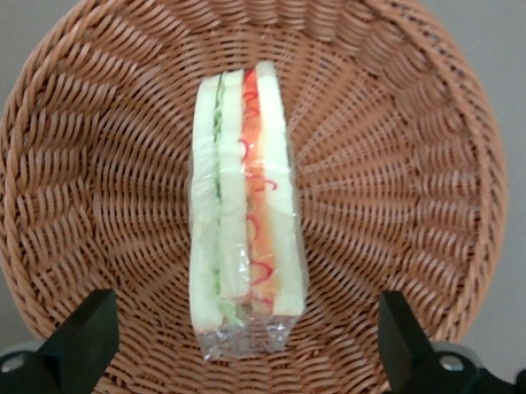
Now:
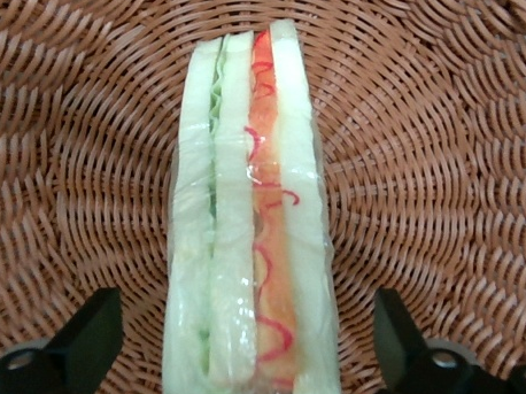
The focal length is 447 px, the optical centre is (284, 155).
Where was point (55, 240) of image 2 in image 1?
[92, 231]
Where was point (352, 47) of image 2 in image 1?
[317, 79]
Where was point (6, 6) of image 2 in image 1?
[66, 56]
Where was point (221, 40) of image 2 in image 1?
[219, 76]
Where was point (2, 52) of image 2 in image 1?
[61, 88]
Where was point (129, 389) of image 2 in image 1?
[151, 347]
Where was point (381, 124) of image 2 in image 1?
[340, 135]
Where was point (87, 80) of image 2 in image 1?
[118, 107]
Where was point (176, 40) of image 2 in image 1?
[185, 76]
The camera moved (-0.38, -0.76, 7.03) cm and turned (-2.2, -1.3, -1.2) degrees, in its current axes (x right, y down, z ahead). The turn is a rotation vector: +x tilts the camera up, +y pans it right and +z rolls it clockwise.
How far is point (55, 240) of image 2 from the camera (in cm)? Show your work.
In image 1: (92, 231)
Lens distortion: small
With the camera's turn undone = (92, 231) rotated by (2.2, 1.3, 1.2) degrees = (104, 209)
Disparity in x = 104 - 55 = 49 px
Pixels from centre = 104 - 284 = -180 px
Depth = (focal length · move right - pixels from centre · move ahead) / disparity = (447 · (-0.38) - (-180) · 7.03) / 49 = (-169.86 - (-1265.4)) / 49 = 1095.54 / 49 = 22.4 cm
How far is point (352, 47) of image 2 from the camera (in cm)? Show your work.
In image 1: (317, 79)
Lens distortion: small
With the camera's turn undone = (317, 79) rotated by (2.2, 1.3, 1.2) degrees = (329, 62)
Disparity in x = 329 - 352 = -23 px
Pixels from centre = 329 - 284 = 45 px
Depth = (focal length · move right - pixels from centre · move ahead) / disparity = (447 · (-0.38) - 45 · 7.03) / (-23) = (-169.86 - 316.35) / (-23) = -486.21 / (-23) = 21.1 cm
